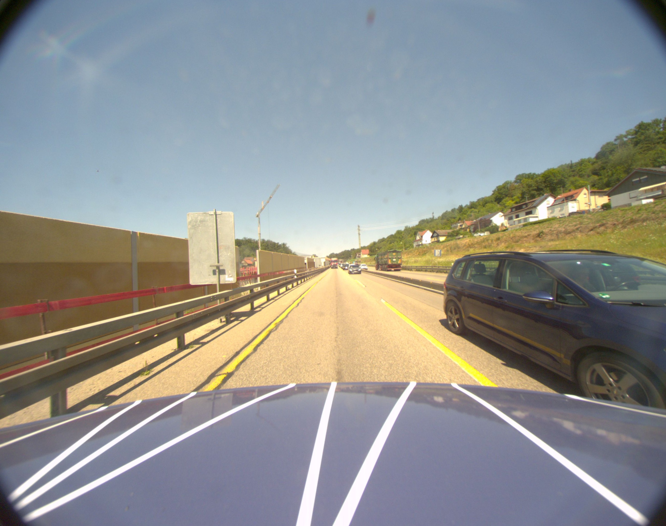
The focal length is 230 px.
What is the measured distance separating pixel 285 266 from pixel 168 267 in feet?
80.8

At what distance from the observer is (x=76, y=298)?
713cm

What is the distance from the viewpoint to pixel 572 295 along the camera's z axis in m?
3.19

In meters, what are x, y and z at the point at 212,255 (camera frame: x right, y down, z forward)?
(-3.41, -0.27, 6.54)

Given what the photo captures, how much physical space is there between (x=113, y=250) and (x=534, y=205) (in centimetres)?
10076

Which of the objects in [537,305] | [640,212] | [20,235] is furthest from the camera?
[640,212]

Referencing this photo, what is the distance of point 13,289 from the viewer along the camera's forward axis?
5.77 meters

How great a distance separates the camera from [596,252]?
25416 mm

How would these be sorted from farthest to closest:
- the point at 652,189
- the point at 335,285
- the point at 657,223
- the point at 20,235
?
the point at 652,189 → the point at 657,223 → the point at 335,285 → the point at 20,235

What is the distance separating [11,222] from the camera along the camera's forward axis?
18.9 feet

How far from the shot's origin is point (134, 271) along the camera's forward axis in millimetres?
9242

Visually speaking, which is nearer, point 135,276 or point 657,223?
point 135,276

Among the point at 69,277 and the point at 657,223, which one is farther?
the point at 657,223

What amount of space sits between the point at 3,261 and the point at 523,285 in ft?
37.8

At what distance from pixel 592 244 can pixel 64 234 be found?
47.0 metres

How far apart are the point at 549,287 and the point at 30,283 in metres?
12.0

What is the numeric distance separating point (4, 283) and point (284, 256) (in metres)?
30.3

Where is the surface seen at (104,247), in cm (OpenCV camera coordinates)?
(-794, -63, 809)

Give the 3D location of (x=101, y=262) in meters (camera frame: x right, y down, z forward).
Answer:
(-7.91, -0.10, 7.96)

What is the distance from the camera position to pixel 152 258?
33.3 feet

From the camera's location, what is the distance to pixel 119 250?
340 inches

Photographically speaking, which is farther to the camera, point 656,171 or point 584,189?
point 584,189

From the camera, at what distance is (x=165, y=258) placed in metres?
10.9
